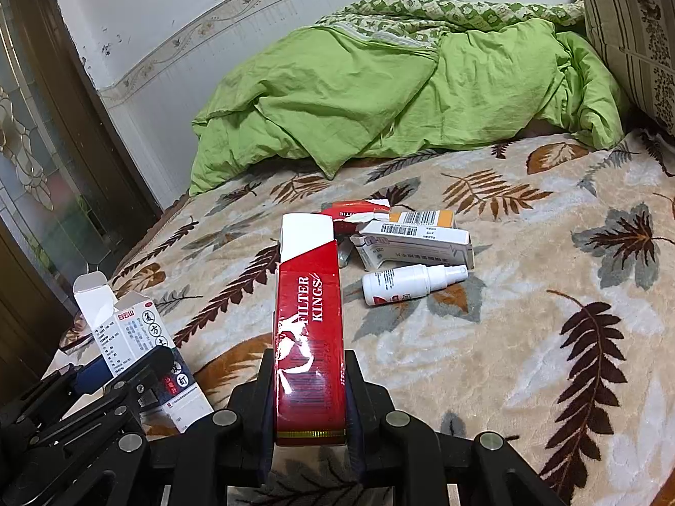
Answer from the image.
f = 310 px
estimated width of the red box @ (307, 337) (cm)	2.4
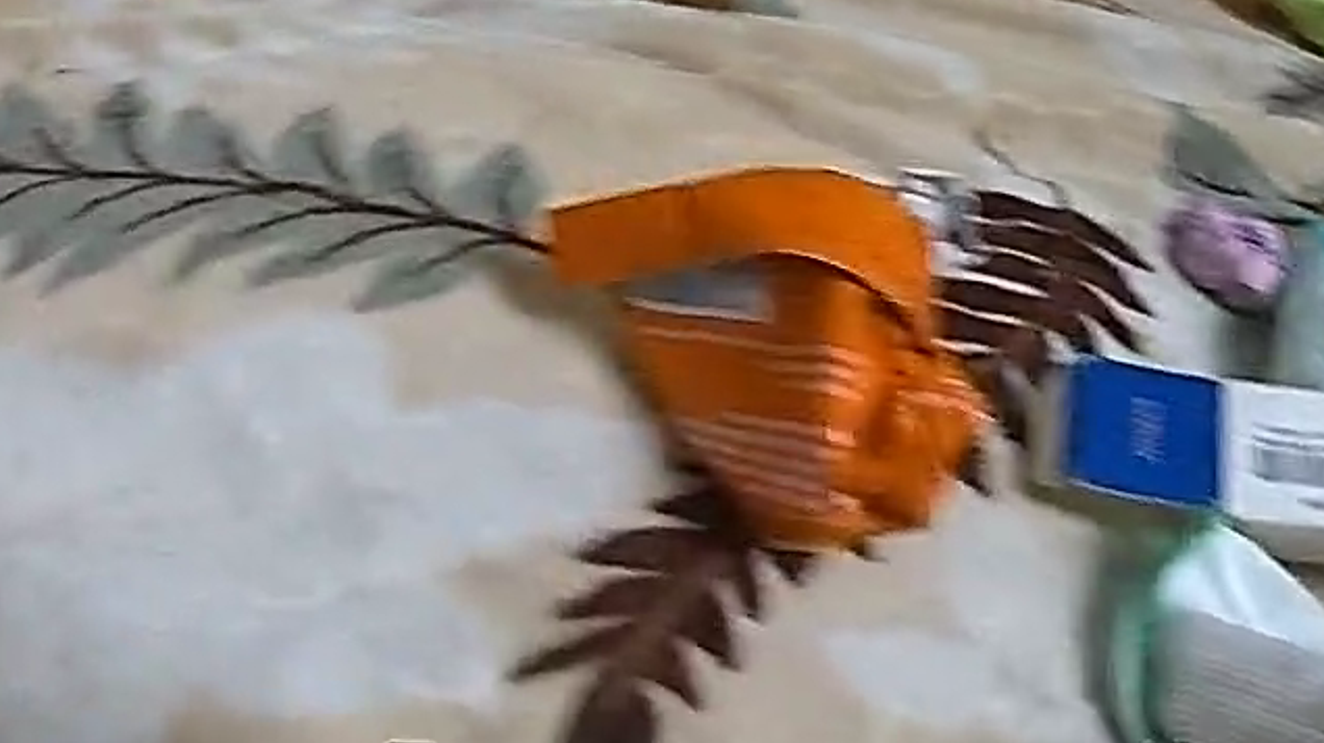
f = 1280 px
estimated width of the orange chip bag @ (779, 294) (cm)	5.4
